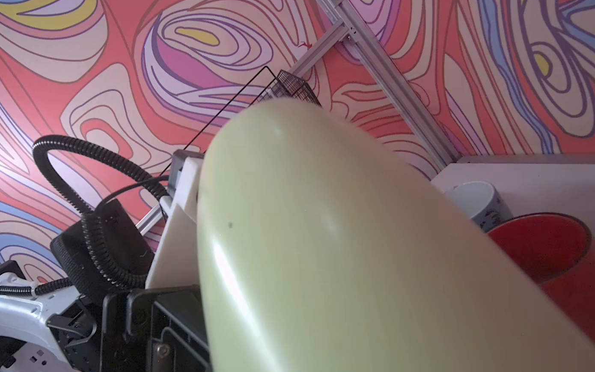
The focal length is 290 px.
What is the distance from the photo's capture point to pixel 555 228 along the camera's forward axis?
12.30 inches

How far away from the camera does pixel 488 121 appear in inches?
24.37

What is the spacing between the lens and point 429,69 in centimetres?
64.9

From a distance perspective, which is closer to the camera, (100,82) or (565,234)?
(565,234)

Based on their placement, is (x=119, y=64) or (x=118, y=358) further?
(x=119, y=64)

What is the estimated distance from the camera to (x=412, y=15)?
0.59 meters

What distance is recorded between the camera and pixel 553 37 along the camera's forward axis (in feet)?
1.47

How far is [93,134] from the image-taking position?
614 millimetres

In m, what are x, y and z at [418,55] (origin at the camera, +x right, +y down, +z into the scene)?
(0.228, -0.240, 0.645)

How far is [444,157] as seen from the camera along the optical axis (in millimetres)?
755

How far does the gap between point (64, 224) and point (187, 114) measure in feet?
1.31

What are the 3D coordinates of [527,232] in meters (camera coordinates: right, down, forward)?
(0.222, 0.046, 0.331)

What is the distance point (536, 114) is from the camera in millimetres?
534

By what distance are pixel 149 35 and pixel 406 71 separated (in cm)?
58.0

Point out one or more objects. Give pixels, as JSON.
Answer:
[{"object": "mug", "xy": [361, 308]}]

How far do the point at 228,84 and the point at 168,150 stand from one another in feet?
0.66

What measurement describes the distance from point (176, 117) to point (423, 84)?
54.8 centimetres
